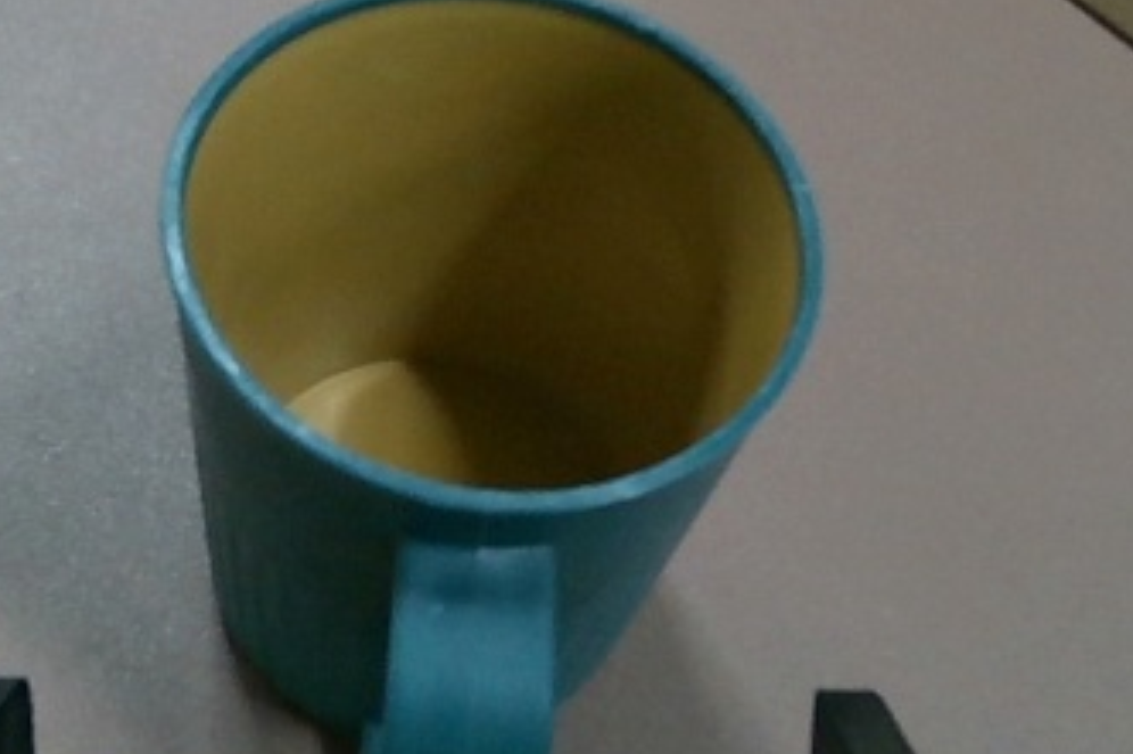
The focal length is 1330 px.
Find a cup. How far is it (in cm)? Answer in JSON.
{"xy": [482, 278], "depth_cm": 23.8}
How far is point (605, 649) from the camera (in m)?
0.212
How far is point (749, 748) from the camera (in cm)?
22.4
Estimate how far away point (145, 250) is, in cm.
26.8
